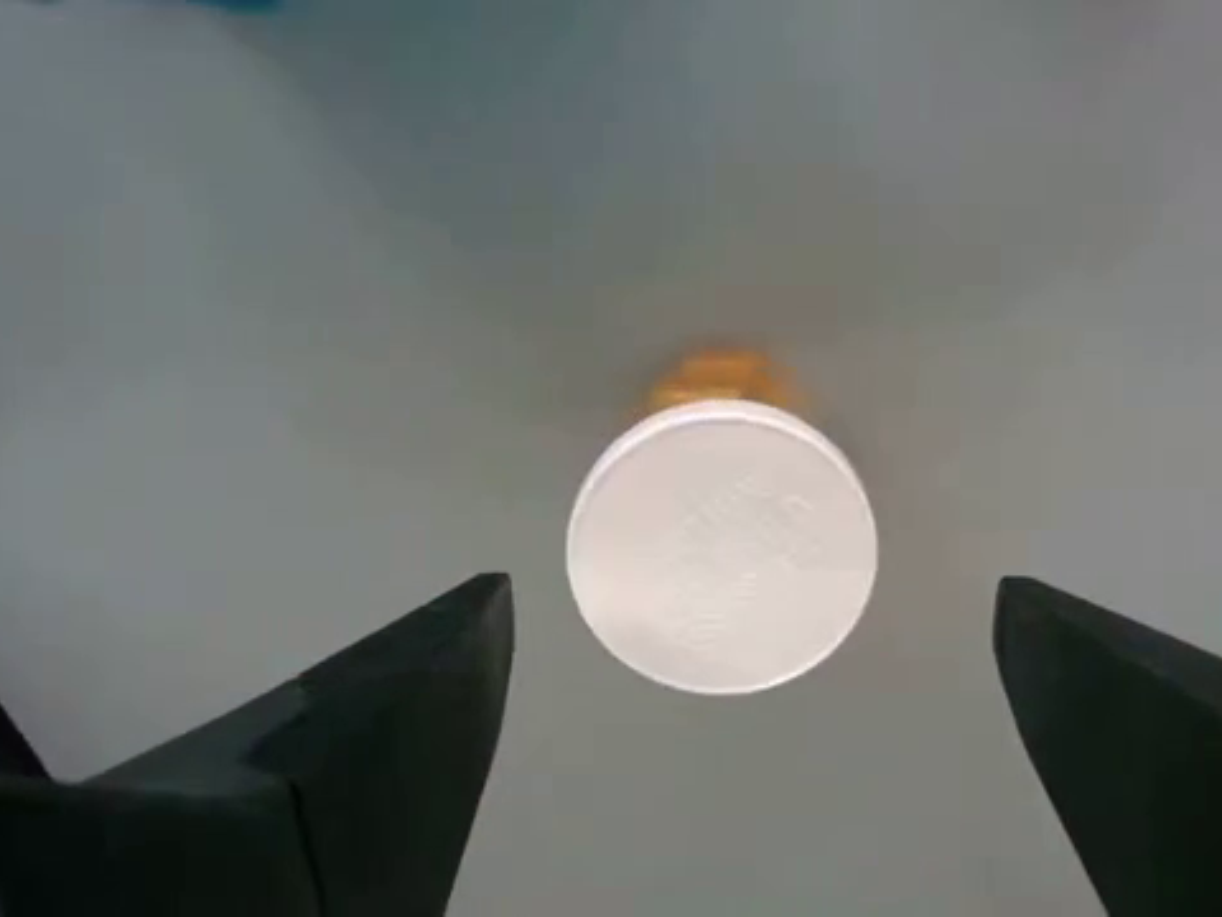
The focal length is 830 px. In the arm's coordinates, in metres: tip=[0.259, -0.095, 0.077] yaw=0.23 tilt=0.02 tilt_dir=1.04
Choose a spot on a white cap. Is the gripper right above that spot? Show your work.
White cap: at (721, 551)
Going straight down, the gripper lands at: (755, 596)
Offset right in the picture ~ -0.005 m
Offset up in the picture ~ 0.006 m
Picture right, in the arm's axes = (cos(yaw), sin(yaw)) = (cos(0.23), sin(0.23)) = (0.974, 0.228)
Picture up, in the arm's axes = (-sin(yaw), cos(yaw)) = (-0.228, 0.974)
Move = offset right * picture right + offset up * picture up = -0.005 * (0.974, 0.228) + 0.006 * (-0.228, 0.974) = (-0.006, 0.005) m
New position = tip + move = (0.259, -0.095) + (-0.006, 0.005) = (0.253, -0.090) m
Length of the move = sqrt((-0.006)**2 + 0.005**2) = 0.008 m
Lined up (within 0.02 m)? 0.008 < 0.02, so yes
